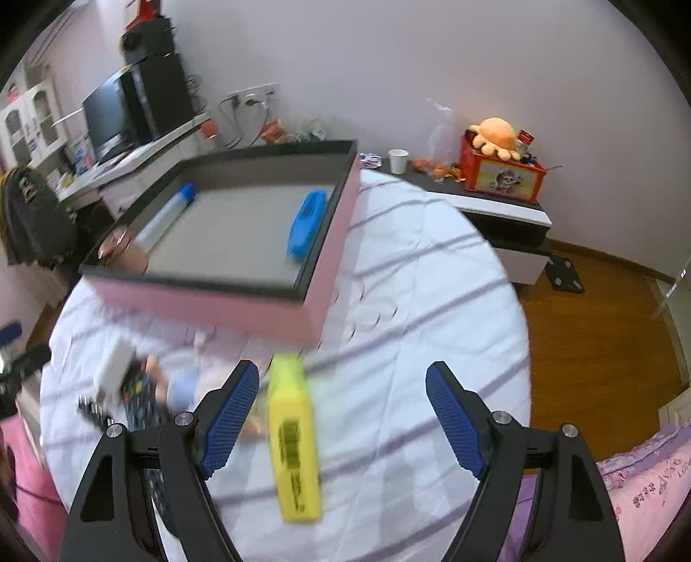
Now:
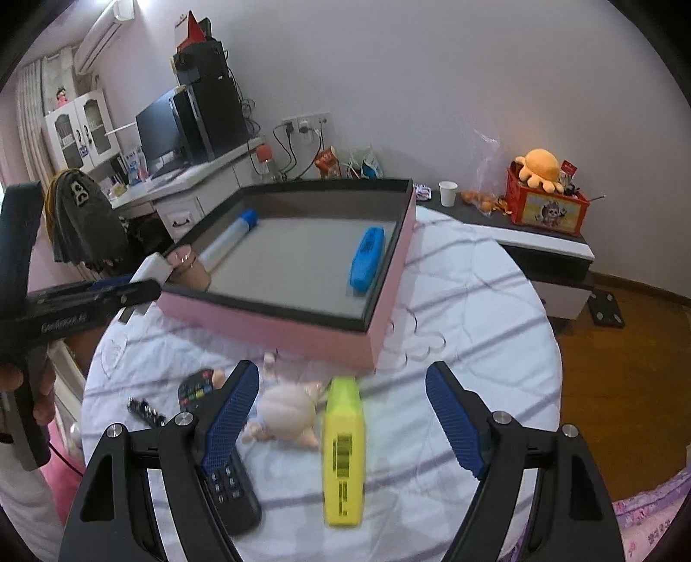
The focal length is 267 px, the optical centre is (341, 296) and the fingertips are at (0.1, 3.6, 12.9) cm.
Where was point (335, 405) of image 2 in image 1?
[277, 388]
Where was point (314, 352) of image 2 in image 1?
[253, 328]
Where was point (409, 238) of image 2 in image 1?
[353, 201]
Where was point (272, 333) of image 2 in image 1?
[210, 312]
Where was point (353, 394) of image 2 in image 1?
[296, 374]
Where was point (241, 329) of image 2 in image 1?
[179, 310]
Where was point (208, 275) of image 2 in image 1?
[146, 256]
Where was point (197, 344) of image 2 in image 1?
[136, 331]
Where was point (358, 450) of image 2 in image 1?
[307, 436]
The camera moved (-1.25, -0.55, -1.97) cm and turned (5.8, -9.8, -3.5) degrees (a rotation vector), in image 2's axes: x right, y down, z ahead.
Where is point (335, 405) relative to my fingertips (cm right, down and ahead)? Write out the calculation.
Same point in image 1: (277, 388)
Lens distortion: too large to triangulate
Estimated depth ≈ 16.8 cm
Right of the camera ≈ -0.4 cm
Down from the camera ≈ 7.3 cm
From the fingertips = (right, down, depth) − fingertips = (-0.4, 7.3, 16.8) − (0.1, 3.6, 12.9) = (-0.5, 3.7, 3.9) cm
Between the fingers? no
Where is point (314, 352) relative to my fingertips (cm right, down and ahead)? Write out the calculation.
Same point in image 1: (253, 328)
Lens distortion: too large to triangulate
Estimated depth ≈ 20.6 cm
Right of the camera = (x − centre x) × depth / focal length = (314 − 341) × 20.6 / 267 = -2.1 cm
Down from the camera = (y − centre y) × depth / focal length = (352 − 296) × 20.6 / 267 = 4.3 cm
From the fingertips = (right, down, depth) − fingertips = (-2.1, 4.3, 20.6) − (0.1, 3.6, 12.9) = (-2.2, 0.7, 7.7) cm
Between the fingers? no
